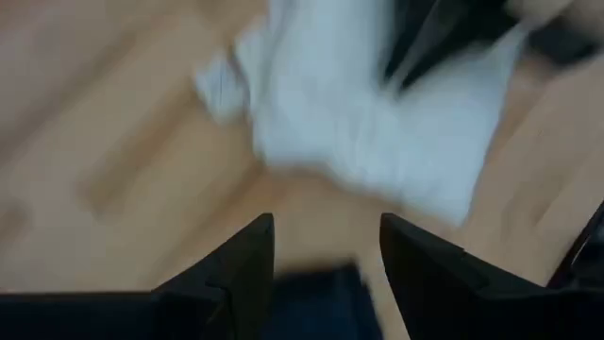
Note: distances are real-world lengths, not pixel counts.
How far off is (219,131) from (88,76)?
10.8 cm

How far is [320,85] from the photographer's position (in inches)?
9.52

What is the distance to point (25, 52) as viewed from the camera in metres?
0.23

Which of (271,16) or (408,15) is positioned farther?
(271,16)

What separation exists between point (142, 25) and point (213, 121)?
0.09 meters

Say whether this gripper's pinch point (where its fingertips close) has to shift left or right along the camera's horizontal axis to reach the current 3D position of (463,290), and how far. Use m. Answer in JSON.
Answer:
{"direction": "right", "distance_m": 0.021}

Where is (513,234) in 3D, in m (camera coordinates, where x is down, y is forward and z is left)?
(0.069, 0.340, -0.235)

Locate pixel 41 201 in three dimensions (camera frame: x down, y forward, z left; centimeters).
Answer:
(2.2, 22.9, 20.0)

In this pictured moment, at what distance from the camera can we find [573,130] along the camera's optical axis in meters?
0.36

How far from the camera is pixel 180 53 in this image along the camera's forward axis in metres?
0.25

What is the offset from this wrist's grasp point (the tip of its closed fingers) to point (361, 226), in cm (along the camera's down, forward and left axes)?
(3.2, 18.5, -4.5)

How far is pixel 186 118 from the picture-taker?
255mm

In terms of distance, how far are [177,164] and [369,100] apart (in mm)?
166

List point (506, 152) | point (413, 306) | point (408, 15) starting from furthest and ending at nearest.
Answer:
point (506, 152), point (408, 15), point (413, 306)

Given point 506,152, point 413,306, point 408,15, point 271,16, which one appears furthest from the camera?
point 506,152

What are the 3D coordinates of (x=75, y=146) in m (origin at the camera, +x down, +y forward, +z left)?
(-0.020, 0.235, 0.178)

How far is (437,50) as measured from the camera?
0.22 m

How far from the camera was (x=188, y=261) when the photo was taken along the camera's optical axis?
0.836ft

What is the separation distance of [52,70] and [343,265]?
0.29 metres

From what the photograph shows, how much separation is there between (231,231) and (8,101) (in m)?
0.19

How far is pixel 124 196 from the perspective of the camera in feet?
0.80

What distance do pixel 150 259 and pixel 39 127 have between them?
13.1 cm

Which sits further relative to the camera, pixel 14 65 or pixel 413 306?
pixel 14 65

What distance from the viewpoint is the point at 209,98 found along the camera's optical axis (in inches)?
10.23

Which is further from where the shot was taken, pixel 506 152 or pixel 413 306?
pixel 506 152

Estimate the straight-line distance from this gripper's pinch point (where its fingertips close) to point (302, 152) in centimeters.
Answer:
13.0

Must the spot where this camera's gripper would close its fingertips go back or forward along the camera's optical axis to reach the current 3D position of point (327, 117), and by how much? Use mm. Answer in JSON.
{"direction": "forward", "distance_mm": 130}
